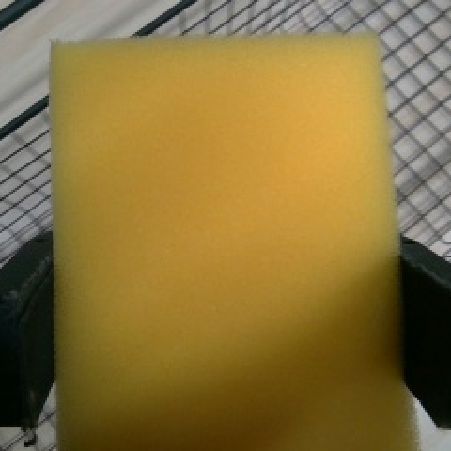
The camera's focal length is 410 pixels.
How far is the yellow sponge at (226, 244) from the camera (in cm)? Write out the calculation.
True span ≈ 6.6 cm
Edge pixels: (56, 248), (396, 241)
Span in the image = sqrt((396 - 56)^2 + (248 - 241)^2) = 340 px
Distance from the camera = focal length * true span / span in the image = 410 * 6.6 / 340 = 8.0 cm
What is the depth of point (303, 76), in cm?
7.8
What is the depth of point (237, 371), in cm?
7.6
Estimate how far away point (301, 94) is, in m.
0.078
